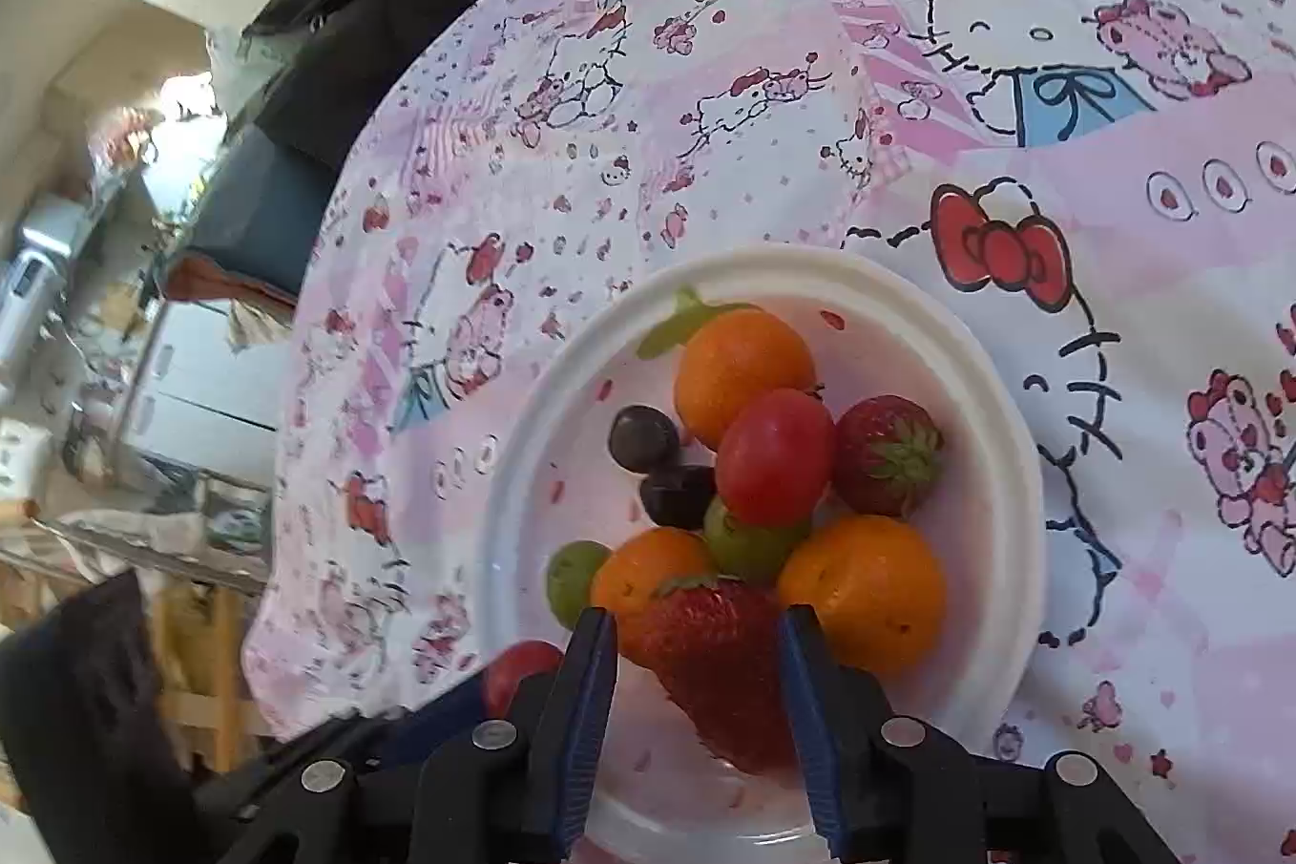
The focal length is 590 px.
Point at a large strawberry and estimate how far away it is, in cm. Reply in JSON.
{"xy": [704, 634], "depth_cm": 13.1}
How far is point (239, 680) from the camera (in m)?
1.20
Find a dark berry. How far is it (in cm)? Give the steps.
Location: (646, 440)
Endpoints: (608, 439), (679, 439)
Size in pixels = 679 - 608 = 71 px
True size ≈ 2.6 cm
Depth = focal length * true size / size in pixels = 590 * 2.6 / 71 = 21.6 cm
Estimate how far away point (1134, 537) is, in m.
0.12
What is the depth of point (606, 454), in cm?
22.6
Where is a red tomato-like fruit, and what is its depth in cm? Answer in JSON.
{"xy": [518, 660], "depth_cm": 17.1}
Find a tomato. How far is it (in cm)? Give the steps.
Location: (778, 445)
Endpoints: (774, 389), (774, 525)
Size in pixels = 525 - 389 = 136 px
True size ≈ 3.3 cm
Depth = focal length * true size / size in pixels = 590 * 3.3 / 136 = 14.3 cm
